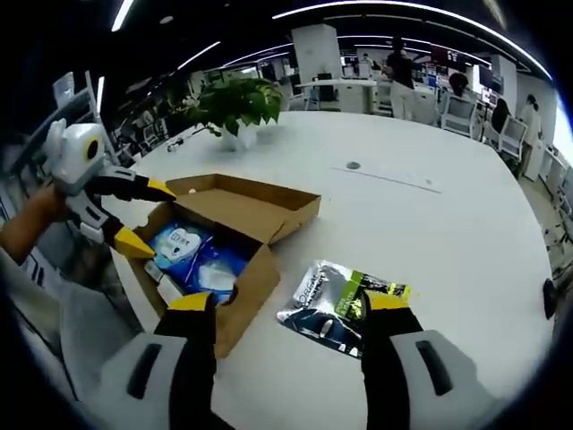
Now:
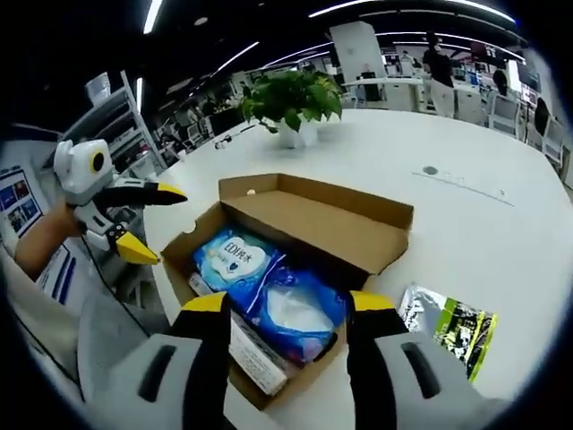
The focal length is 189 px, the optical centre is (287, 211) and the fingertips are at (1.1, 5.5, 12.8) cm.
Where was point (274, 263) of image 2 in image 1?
[203, 244]
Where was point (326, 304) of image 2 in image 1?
[237, 271]
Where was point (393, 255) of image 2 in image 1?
[284, 230]
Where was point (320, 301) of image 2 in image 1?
[234, 269]
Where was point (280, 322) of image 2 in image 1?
[206, 286]
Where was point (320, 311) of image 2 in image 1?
[233, 276]
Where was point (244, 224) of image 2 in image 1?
[186, 217]
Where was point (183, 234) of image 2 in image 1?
[139, 227]
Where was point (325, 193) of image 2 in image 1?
[251, 188]
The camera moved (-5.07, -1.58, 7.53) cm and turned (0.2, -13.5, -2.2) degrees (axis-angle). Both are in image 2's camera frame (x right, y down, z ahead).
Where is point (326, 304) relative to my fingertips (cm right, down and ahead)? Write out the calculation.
Match in image 1: (237, 271)
Lens distortion: too large to triangulate
Depth ≈ 17.5 cm
Right of the camera ≈ 4.0 cm
Down from the camera ≈ 9.5 cm
From the fingertips = (right, down, depth) - fingertips = (4.0, 9.5, 17.5) - (1.1, 5.5, 12.8) = (2.9, 4.0, 4.7) cm
Would the fingertips close on that exact spot? no
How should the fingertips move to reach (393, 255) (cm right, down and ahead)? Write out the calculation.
Match in image 1: (284, 230)
Lens distortion: too large to triangulate
Depth ≈ 15.7 cm
Right of the camera ≈ 10.1 cm
Down from the camera ≈ 4.2 cm
From the fingertips = (right, down, depth) - fingertips = (10.1, 4.2, 15.7) - (1.1, 5.5, 12.8) = (9.0, -1.3, 2.9) cm
Would the fingertips close on that exact spot? no
